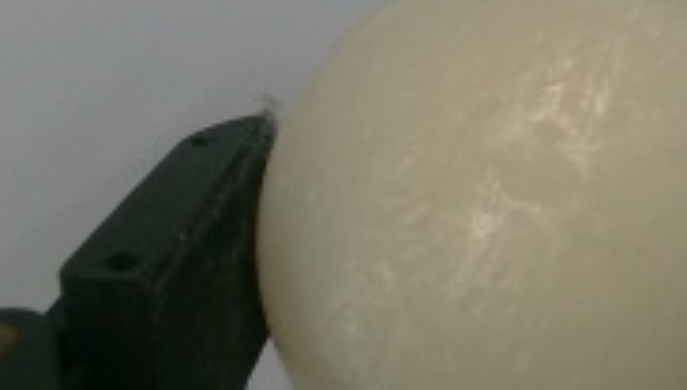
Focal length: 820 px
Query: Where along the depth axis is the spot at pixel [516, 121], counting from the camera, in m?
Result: About 0.074 m.
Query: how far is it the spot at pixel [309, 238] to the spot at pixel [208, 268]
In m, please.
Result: Straight line: 0.010 m.
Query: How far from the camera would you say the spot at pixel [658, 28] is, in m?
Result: I'd say 0.076 m.
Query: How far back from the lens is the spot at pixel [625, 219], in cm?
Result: Maybe 7.0 cm.
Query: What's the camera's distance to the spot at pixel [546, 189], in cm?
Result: It's 7.2 cm away.
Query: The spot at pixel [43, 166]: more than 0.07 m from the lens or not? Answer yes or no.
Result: yes
